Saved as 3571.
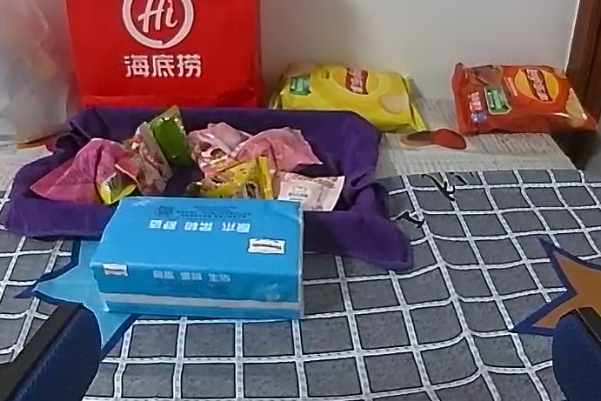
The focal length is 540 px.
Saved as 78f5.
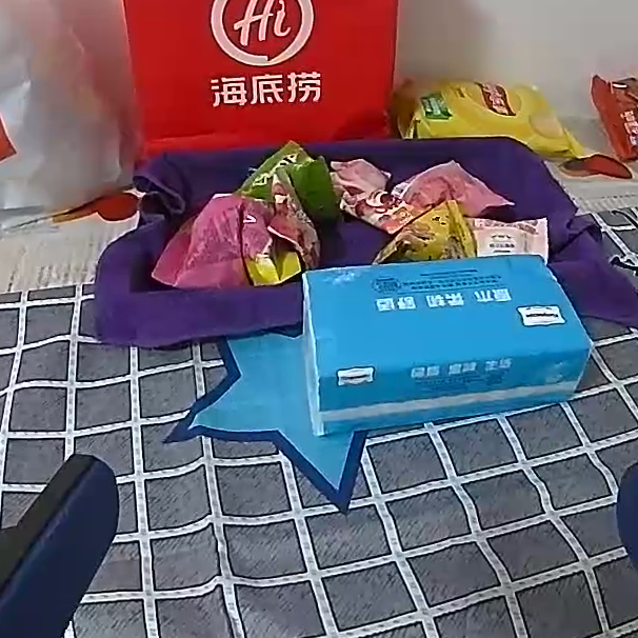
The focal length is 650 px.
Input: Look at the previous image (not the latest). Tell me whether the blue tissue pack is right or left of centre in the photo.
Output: Left
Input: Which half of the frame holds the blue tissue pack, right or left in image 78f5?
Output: Right
